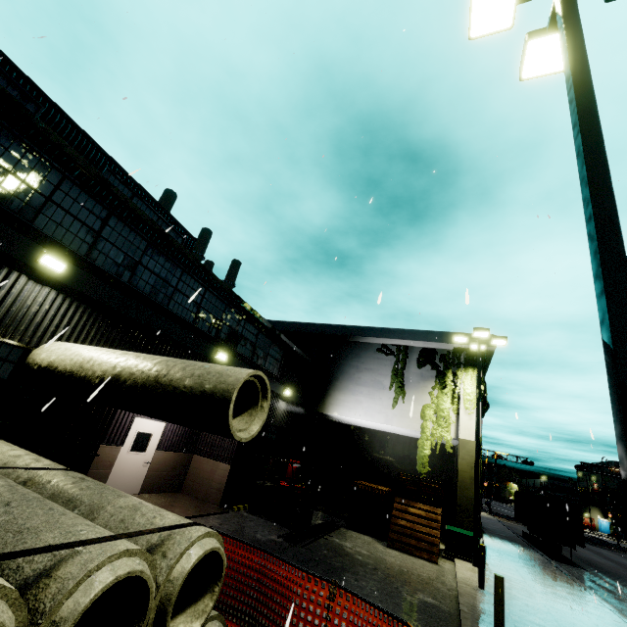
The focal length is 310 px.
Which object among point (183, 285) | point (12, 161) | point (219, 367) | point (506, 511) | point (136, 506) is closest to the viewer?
point (136, 506)

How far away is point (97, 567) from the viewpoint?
95.6 inches

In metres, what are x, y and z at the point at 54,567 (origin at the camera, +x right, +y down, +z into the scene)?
(-1.99, 1.95, 2.41)

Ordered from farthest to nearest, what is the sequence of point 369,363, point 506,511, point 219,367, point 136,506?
point 506,511 > point 369,363 > point 219,367 > point 136,506

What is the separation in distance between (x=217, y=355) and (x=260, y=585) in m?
7.64

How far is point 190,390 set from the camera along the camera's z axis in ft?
15.4

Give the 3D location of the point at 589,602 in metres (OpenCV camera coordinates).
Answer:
(9.97, 10.46, 11.33)

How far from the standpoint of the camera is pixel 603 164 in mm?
3055

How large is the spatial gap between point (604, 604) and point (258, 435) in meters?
14.6

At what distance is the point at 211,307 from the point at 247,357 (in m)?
3.19

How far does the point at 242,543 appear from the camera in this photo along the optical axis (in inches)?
218

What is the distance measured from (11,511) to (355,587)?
8260 millimetres

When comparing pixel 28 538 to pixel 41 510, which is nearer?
pixel 28 538

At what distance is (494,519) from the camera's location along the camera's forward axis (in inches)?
1399

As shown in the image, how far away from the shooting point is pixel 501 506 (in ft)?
262

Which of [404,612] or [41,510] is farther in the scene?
[404,612]

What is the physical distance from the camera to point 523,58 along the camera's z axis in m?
5.39

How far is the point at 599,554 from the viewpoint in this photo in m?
29.0

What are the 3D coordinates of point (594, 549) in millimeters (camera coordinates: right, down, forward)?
(29657, 24896, 33125)

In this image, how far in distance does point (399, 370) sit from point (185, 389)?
16368 mm

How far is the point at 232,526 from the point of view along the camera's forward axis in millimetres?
10562

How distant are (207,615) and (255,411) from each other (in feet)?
7.97

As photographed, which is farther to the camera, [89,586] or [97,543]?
[97,543]
